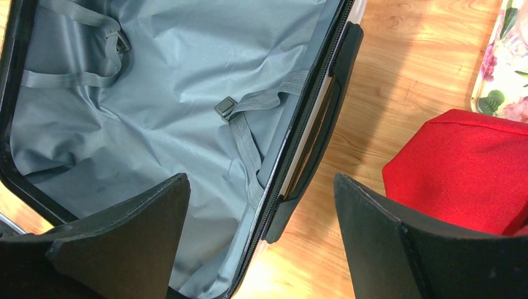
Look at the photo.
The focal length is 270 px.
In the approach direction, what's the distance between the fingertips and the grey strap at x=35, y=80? roughly 225 mm
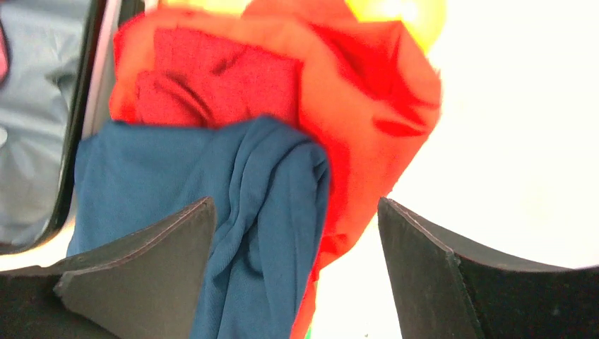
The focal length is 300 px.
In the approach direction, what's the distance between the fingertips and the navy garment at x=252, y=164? roughly 72 mm
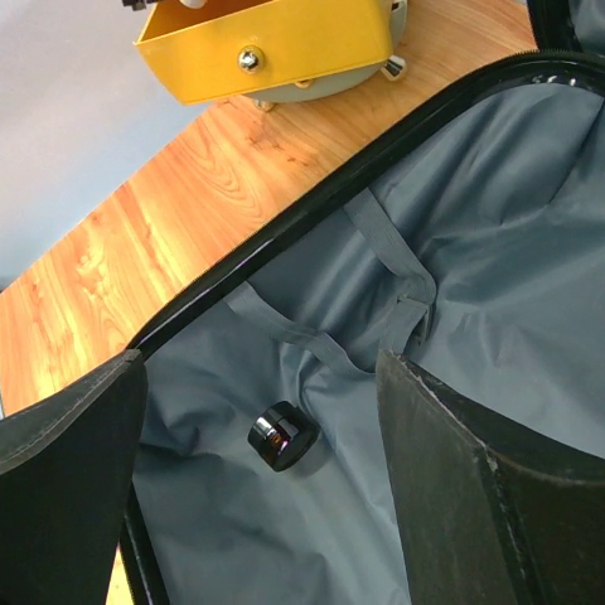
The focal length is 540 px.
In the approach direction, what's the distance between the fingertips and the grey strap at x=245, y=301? roughly 173 mm
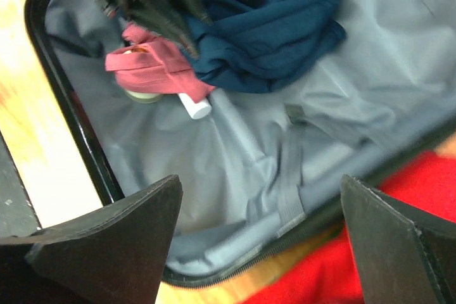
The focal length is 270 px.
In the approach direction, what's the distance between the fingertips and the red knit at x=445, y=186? roughly 32 mm
